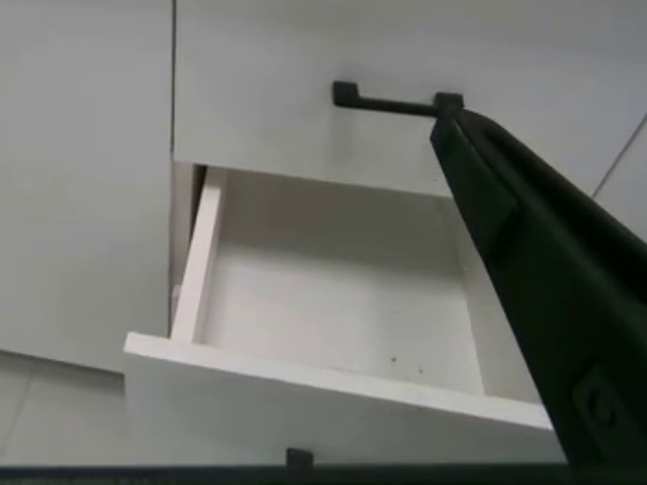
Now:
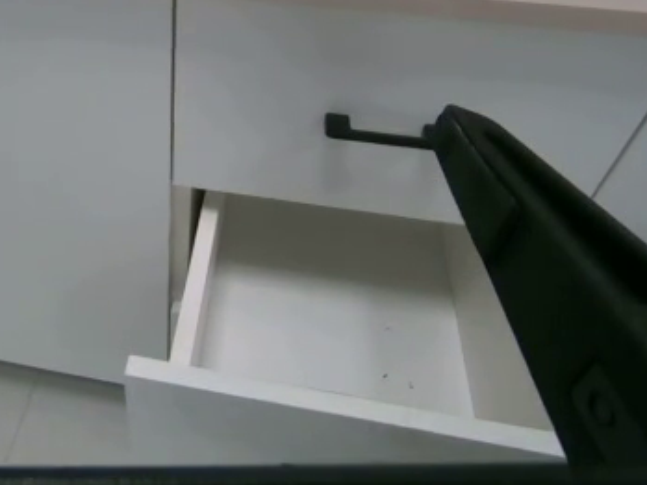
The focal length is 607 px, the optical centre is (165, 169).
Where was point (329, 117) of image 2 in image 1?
[336, 86]
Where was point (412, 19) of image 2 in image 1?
out of view
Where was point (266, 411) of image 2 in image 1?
[272, 389]
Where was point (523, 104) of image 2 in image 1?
[541, 68]
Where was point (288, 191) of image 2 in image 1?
[293, 165]
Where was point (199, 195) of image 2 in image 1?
[200, 171]
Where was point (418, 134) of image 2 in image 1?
[429, 102]
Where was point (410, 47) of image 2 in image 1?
[422, 7]
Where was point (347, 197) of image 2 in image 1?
[355, 171]
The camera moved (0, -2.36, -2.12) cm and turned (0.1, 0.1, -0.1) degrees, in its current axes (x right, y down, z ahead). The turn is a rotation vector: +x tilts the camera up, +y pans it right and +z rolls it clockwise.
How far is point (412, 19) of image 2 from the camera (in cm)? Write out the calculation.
Same point in image 1: out of view, so can't triangulate
Depth by eye ≈ 44.8 cm
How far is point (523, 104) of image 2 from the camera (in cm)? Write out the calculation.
Same point in image 1: (541, 68)
Lens distortion: small
Without the rotation = (541, 68) rotated by (-0.1, -0.1, 0.1) degrees = (540, 70)
Parallax in y = 70 - 104 = -34 px
Pixels from centre = 70 - 169 = -99 px
Depth = (focal length · move down - pixels from centre · move ahead) / parallax = (607 · (-2.36) - (-99) · (-2.12)) / (-34) = (-1432.52 - 209.88) / (-34) = -1642.4 / (-34) = 48.3 cm
